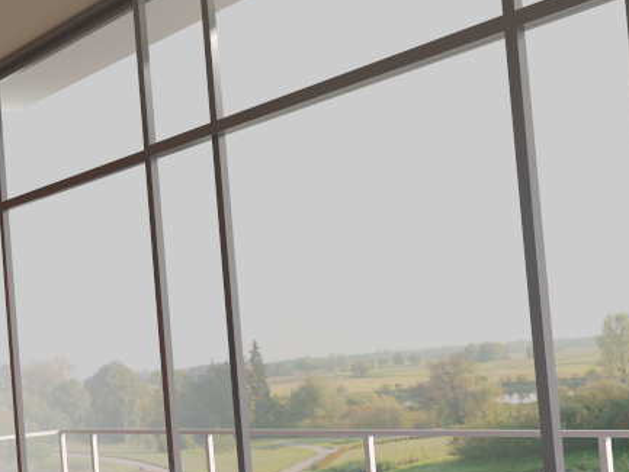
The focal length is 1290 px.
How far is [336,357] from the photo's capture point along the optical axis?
24465mm

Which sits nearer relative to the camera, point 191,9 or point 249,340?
point 191,9

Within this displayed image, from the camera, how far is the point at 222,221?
209 inches

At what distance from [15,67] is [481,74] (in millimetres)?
18664

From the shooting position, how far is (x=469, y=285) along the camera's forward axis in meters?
24.5

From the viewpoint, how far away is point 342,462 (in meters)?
24.3

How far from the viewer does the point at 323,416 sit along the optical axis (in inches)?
960

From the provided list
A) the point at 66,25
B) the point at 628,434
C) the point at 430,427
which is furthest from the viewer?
the point at 430,427

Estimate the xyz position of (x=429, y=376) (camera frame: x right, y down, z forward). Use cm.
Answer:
(216, 266, 2437)

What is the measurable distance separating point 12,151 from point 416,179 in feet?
25.8

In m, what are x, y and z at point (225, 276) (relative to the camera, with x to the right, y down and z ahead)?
(-0.37, 0.17, 5.30)

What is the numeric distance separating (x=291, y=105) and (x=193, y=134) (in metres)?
0.69

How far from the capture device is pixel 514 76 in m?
3.96

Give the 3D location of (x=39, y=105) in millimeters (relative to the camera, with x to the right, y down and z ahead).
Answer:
(-5380, -2562, 25131)

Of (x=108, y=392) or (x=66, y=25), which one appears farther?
(x=108, y=392)

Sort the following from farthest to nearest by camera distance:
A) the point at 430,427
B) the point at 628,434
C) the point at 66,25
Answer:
the point at 430,427, the point at 66,25, the point at 628,434

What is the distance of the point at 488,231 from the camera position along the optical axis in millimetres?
24564

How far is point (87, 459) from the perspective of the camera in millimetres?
24490

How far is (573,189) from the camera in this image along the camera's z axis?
24.6m

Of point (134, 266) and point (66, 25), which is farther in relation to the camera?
point (134, 266)

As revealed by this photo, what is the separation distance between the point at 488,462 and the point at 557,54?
778cm

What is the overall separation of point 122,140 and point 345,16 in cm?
489

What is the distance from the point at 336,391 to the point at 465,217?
410 cm
